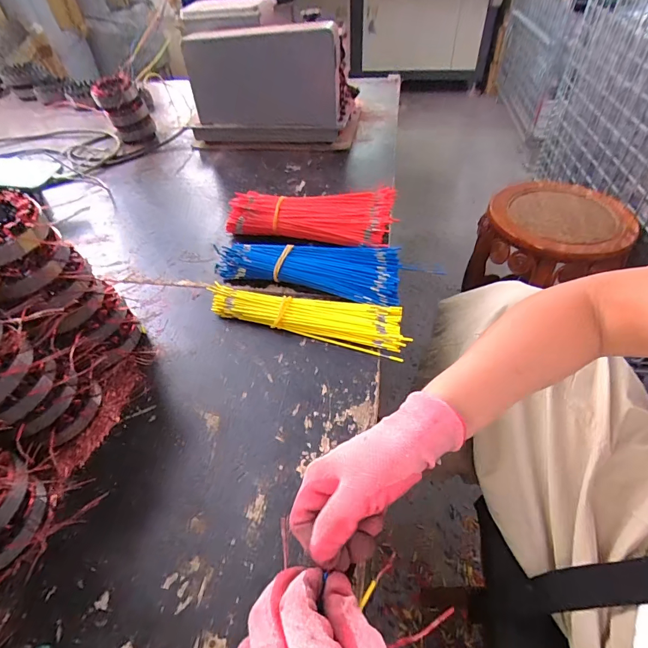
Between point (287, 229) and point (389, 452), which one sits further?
point (287, 229)

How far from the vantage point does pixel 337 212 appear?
0.573 m

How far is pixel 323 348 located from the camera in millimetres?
455

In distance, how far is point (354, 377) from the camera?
0.422 metres

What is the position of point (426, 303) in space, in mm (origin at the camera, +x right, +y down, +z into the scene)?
(325, -66, 1241)

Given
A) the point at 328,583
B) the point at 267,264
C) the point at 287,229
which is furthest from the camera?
the point at 287,229

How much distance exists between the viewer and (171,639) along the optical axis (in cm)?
28.2

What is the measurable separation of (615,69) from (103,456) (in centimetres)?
136.4

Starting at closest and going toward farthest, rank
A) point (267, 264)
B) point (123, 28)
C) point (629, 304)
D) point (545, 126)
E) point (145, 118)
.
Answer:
1. point (629, 304)
2. point (267, 264)
3. point (145, 118)
4. point (545, 126)
5. point (123, 28)

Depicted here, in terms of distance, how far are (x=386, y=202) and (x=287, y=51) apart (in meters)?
0.385

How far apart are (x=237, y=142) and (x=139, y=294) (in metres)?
0.457

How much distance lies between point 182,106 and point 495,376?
1055mm

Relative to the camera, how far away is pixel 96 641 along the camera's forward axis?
28.5 centimetres

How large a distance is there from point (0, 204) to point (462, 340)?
0.538 metres

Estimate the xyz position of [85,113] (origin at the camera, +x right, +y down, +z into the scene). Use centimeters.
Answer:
(-58.0, -51.3, 95.8)

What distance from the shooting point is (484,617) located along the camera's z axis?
452 mm

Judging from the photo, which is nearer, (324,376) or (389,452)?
(389,452)

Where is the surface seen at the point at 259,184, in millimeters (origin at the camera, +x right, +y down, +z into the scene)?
(-121, -262, 737)

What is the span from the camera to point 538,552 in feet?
1.307

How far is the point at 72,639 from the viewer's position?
0.942 ft

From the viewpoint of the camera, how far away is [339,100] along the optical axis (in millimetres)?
811

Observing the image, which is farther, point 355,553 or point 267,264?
point 267,264

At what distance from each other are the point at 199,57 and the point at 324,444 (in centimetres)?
75.5
